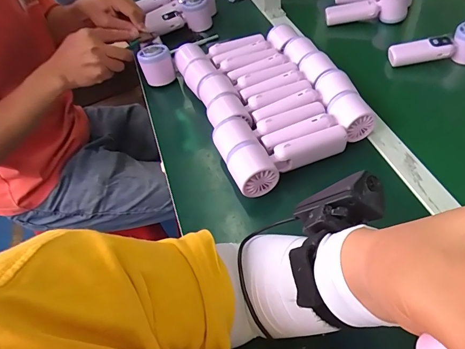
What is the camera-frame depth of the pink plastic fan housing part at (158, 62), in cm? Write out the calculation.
Edges: (150, 44), (165, 85)
Real span across the line of sight ≈ 8.0 cm
Span in pixels = √((165 − 150)² + (85 − 44)²) = 44 px
Focal length ≈ 350 px
Depth = focal length × real span / span in pixels = 350 × 8.0 / 44 = 63.6 cm
